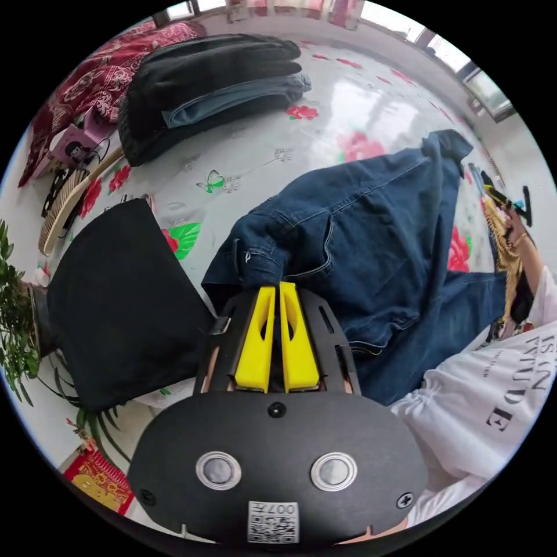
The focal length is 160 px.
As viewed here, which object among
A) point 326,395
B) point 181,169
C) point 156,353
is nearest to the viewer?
point 326,395

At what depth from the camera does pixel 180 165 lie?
229 millimetres

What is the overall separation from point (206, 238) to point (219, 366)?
0.22 meters

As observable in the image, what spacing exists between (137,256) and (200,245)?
0.10m

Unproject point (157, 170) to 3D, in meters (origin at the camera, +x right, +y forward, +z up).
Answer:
(-0.247, 0.225, 0.227)

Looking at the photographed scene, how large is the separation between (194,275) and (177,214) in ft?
0.36

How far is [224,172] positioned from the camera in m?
0.23

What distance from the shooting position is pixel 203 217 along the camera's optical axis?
0.23 m

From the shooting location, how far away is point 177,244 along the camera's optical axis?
9.07 inches

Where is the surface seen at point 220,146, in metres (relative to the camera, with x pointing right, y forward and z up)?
(-0.112, 0.233, 0.258)

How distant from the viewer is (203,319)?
20.5 cm

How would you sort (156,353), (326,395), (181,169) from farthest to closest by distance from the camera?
1. (181,169)
2. (156,353)
3. (326,395)

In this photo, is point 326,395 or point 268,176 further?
point 268,176

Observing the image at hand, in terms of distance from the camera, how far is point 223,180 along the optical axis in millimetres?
234

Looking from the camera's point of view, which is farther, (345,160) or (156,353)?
(345,160)

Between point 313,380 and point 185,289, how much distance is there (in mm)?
204

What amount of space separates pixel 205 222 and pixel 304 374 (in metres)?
0.25

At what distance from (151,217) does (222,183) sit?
0.415 feet

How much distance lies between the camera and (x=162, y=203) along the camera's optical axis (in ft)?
0.75

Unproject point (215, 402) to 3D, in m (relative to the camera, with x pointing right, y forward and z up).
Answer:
(-0.023, 0.046, -0.042)

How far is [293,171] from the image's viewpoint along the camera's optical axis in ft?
0.79

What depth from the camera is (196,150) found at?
0.755 ft

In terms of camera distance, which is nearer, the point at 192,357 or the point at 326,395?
the point at 326,395
